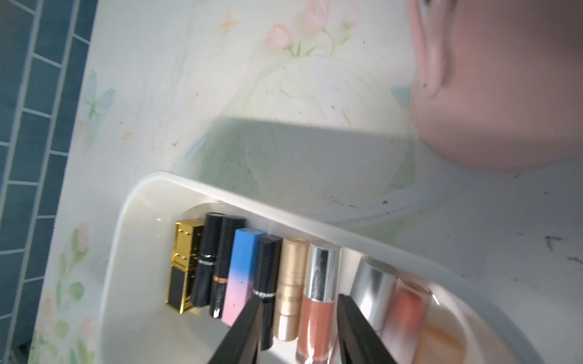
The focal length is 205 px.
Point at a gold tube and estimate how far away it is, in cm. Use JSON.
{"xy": [292, 284], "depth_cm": 14.4}
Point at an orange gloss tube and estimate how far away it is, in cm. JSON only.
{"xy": [317, 302], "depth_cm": 13.5}
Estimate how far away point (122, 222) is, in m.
0.156
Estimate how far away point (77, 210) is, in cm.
33.7
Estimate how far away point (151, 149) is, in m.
0.263
